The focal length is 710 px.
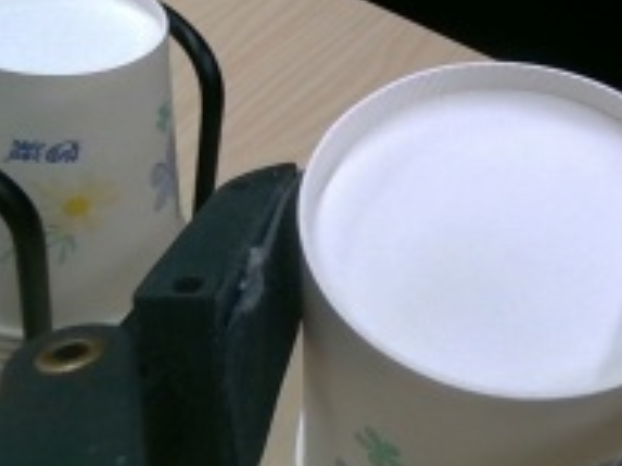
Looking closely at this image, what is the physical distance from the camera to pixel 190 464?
7.8 centimetres

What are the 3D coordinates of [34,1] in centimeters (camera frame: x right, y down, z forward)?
(-6.9, -5.9, 18.7)

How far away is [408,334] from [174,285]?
0.025 metres

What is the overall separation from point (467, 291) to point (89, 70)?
0.381 ft

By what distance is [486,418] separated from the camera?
0.072m

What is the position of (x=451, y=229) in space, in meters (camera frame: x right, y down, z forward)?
(0.017, 0.000, 0.085)

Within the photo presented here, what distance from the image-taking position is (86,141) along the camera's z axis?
17.5cm

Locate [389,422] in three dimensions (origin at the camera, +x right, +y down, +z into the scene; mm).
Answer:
(9, 21, 80)

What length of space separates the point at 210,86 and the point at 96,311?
7.0 centimetres

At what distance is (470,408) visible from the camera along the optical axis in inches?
2.84

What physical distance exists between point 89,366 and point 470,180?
0.048m

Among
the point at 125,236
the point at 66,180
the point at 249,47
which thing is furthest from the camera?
the point at 249,47

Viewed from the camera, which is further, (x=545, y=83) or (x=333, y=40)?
(x=333, y=40)

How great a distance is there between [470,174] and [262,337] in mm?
32

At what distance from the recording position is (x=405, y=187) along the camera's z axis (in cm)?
8.9

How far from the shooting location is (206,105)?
8.30 inches

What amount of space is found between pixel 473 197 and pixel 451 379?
25 millimetres

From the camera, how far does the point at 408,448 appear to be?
81 mm

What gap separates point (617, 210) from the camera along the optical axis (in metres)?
0.084

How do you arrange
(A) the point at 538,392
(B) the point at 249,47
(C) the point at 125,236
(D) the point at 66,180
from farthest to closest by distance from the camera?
1. (B) the point at 249,47
2. (C) the point at 125,236
3. (D) the point at 66,180
4. (A) the point at 538,392

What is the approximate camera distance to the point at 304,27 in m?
0.485

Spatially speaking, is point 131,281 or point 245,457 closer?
point 245,457

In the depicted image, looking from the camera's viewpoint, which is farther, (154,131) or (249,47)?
(249,47)
